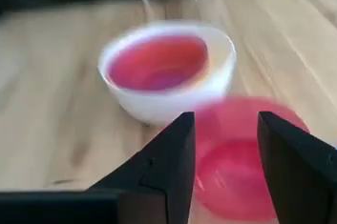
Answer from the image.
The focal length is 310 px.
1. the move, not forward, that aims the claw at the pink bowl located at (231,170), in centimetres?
Right: 1.8 cm; down: 13.4 cm.
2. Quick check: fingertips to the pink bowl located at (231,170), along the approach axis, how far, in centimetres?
Roughly 14.4 cm.
